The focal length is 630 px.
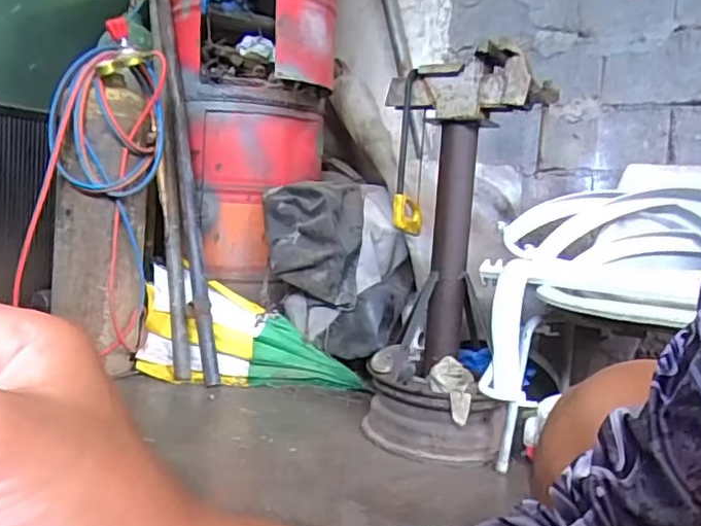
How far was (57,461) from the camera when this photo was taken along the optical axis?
15.6 centimetres

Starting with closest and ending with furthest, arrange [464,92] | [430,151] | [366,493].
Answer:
[366,493], [464,92], [430,151]

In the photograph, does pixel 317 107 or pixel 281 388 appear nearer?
pixel 281 388

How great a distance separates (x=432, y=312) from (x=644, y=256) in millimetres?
516

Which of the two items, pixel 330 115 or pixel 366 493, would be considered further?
pixel 330 115

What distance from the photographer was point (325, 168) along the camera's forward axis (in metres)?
2.565

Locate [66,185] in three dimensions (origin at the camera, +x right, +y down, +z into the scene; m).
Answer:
(-0.819, -0.223, 1.788)

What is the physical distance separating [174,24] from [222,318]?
1020mm

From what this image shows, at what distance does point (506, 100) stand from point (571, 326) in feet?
2.095

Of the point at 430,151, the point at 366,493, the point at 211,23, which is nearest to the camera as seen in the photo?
the point at 366,493

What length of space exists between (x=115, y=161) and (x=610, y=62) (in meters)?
1.478

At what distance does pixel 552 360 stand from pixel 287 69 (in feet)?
3.623

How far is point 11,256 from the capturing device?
221.3cm

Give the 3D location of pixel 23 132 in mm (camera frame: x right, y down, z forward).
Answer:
(-1128, -450, 2132)

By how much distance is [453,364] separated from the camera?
150.2 centimetres

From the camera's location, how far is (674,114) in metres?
1.838

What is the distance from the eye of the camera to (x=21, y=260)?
2234 millimetres

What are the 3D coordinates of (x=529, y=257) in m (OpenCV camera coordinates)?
(0.420, -0.012, 1.481)

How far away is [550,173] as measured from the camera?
2.091 metres

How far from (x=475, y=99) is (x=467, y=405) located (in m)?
0.678

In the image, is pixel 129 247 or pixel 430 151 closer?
pixel 129 247

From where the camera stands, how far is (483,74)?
1.382 meters

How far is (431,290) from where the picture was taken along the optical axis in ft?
5.185
